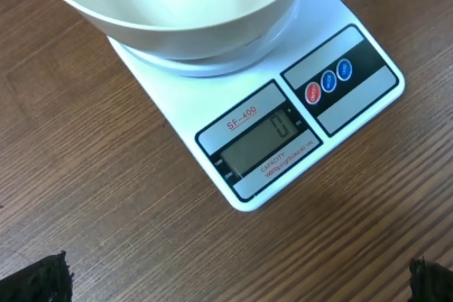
The left/right gap between the gripper fingers and the bowl seen at (x=169, y=14) measures 0.05 meters to the left.
The estimated depth of the scale seen at (x=266, y=136) from the camera is 0.24 meters.
The tool-frame vertical offset from the gripper line to the bowl seen at (x=169, y=14) comes out to 0.05 meters up.
